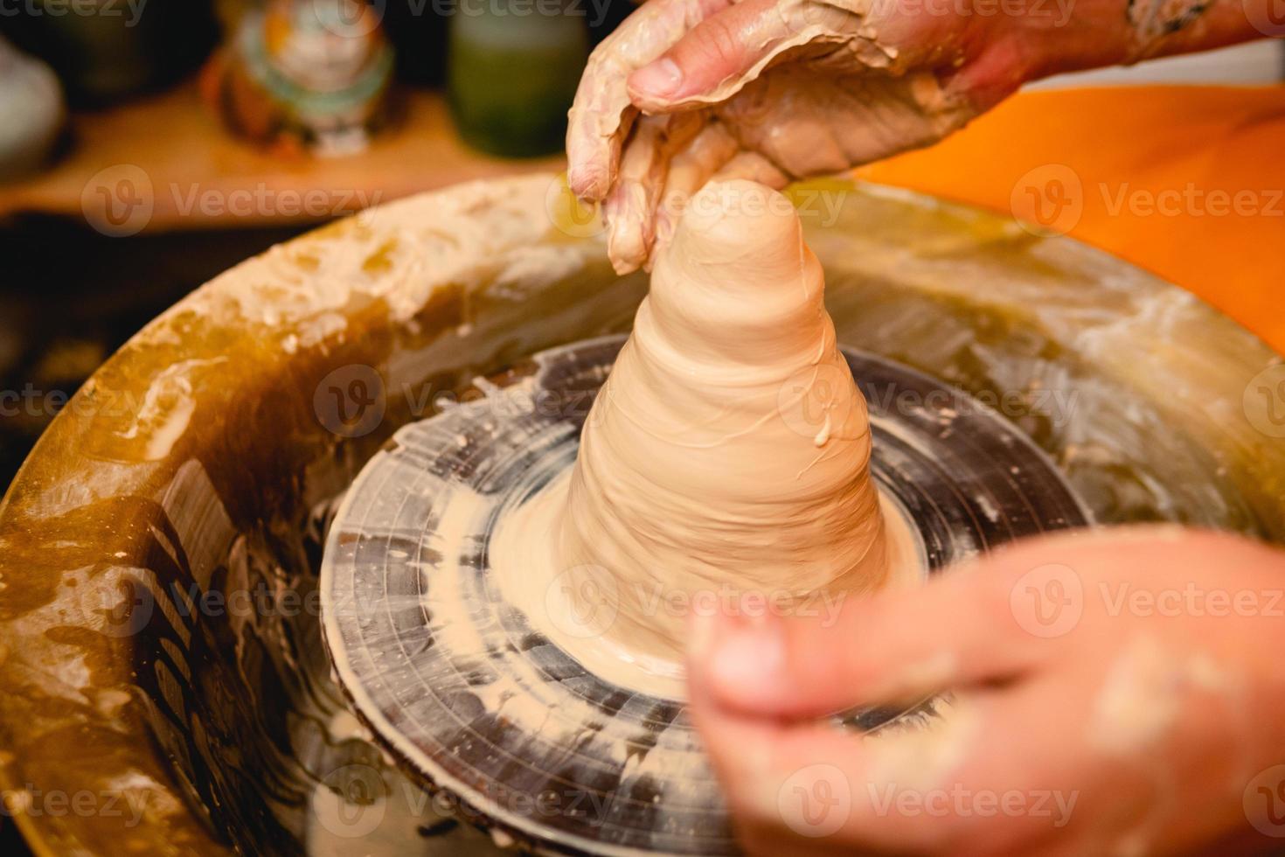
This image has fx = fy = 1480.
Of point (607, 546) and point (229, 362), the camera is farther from point (229, 362).
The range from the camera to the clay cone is 20.6 inches.
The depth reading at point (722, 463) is 20.6 inches.
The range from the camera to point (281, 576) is 26.5 inches.
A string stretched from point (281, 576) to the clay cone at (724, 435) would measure 10.0 inches.
